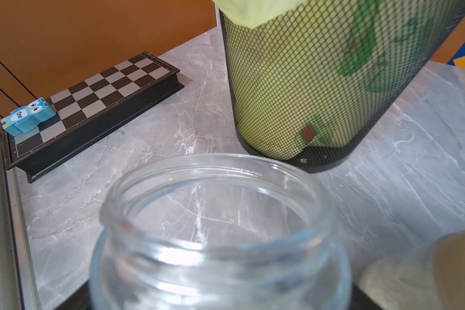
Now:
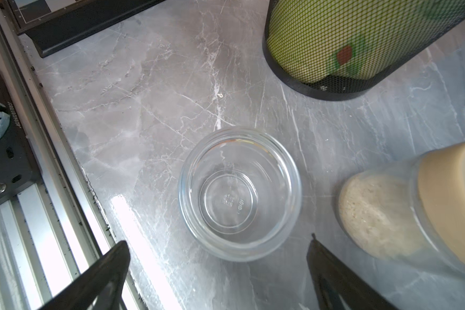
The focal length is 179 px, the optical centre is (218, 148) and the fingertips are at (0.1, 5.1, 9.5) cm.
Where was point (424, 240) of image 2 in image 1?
out of view
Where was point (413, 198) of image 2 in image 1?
out of view
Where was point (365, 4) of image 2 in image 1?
[307, 89]
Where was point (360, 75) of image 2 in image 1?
[335, 144]
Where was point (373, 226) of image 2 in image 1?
out of view
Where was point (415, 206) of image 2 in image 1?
out of view
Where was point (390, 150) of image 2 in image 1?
[401, 219]
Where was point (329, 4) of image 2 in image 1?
[277, 95]
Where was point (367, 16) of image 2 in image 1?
[313, 99]
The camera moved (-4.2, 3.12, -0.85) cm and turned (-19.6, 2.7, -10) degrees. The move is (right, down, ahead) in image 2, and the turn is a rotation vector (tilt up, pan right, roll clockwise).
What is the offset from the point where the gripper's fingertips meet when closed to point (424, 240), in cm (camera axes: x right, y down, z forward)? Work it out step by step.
In image 1: out of view, so can't triangulate
Depth: about 12.3 cm
Right of the camera: about 14.2 cm
Down from the camera: about 5.9 cm
Offset = (right, down, depth) - fingertips = (14.2, 5.9, 12.3) - (0.1, 5.1, 9.5) = (14.1, 0.8, 2.8) cm
Between the fingers? no
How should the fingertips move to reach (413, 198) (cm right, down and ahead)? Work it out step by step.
In image 1: out of view, so can't triangulate
Depth: about 12.2 cm
Right of the camera: about 13.4 cm
Down from the camera: about 3.2 cm
Offset = (right, down, depth) - fingertips = (13.4, 3.2, 12.2) - (0.1, 5.1, 9.5) = (13.3, -1.9, 2.7) cm
Between the fingers? no
